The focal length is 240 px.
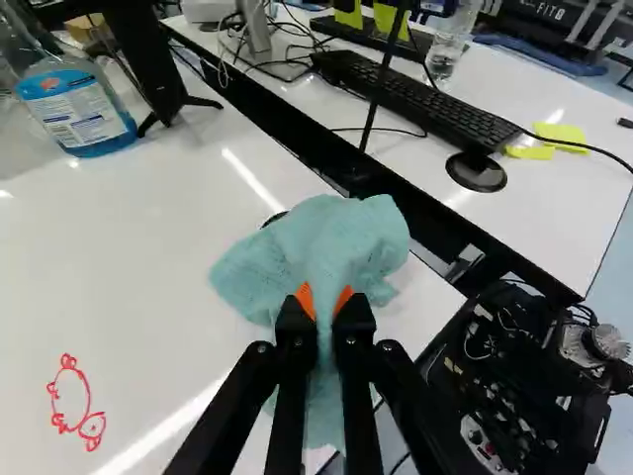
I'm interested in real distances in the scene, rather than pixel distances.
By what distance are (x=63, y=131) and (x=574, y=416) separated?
1.338m

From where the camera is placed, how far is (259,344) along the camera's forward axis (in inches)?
5.02

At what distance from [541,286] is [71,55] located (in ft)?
2.194

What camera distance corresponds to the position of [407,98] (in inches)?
16.31

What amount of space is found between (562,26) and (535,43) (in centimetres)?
24.9

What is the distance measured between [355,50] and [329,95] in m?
0.240

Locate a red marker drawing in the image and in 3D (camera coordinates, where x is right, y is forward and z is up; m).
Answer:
(74, 401), at (-0.218, 0.196, -0.134)

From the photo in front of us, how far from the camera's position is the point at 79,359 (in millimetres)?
214

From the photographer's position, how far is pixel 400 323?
240 mm

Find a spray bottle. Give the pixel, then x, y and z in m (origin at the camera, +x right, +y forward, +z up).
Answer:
(84,109), at (-0.337, 0.317, 0.192)

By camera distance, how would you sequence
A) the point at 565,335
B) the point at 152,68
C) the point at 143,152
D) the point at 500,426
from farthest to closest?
1. the point at 500,426
2. the point at 565,335
3. the point at 143,152
4. the point at 152,68

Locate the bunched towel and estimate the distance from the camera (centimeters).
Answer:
(331, 237), 17.9 centimeters

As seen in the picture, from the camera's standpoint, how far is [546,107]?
48.0cm

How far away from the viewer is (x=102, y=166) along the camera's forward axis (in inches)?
14.10

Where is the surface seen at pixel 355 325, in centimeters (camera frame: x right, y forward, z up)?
(1.6, 12.6, -4.2)

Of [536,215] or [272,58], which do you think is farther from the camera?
[272,58]

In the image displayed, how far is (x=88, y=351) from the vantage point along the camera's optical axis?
0.716ft

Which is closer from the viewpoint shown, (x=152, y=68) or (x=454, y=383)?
(x=152, y=68)

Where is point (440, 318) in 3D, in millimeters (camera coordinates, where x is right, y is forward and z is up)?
(118, 242, -73)

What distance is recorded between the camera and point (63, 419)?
188 mm
